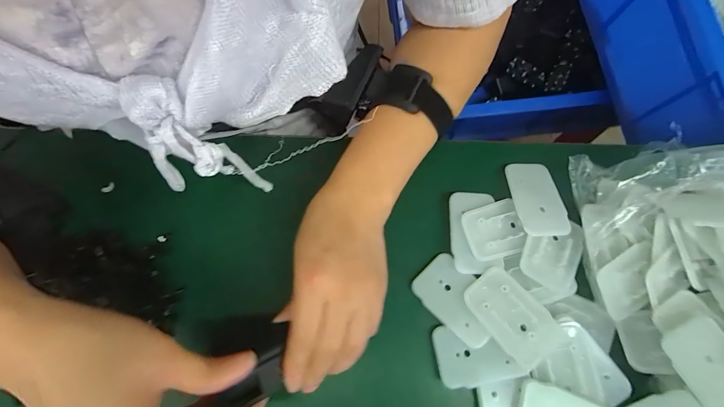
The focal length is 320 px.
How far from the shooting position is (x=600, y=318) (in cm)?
25.0

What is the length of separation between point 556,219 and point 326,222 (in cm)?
19.1

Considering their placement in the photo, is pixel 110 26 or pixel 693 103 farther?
pixel 693 103

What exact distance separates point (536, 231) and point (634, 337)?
100mm

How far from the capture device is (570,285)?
25.7 cm

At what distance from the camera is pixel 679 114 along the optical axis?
0.361 m

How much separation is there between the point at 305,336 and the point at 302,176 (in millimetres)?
162

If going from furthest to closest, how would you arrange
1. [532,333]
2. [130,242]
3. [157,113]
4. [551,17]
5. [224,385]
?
[551,17], [130,242], [532,333], [224,385], [157,113]

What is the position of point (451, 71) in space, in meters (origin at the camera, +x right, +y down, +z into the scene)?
(0.071, -0.105, 0.257)

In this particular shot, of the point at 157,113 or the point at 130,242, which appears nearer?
the point at 157,113

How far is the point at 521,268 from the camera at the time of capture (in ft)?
0.846

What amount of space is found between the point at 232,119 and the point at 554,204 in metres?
0.259

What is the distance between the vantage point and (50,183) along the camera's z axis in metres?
0.280

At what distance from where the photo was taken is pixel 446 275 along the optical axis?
0.263 m

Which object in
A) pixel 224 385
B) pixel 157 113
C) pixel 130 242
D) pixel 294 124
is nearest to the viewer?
pixel 157 113

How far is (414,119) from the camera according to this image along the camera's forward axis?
243mm

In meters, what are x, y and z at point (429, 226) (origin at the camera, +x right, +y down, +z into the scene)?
(0.058, 0.019, 0.277)

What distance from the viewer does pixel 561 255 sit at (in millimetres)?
263

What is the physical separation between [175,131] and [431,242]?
20.1 cm

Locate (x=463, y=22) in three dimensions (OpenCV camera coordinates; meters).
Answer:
(0.073, -0.129, 0.231)

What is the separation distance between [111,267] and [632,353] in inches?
15.92

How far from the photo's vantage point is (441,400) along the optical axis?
252 millimetres

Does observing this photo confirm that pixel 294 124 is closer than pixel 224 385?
No
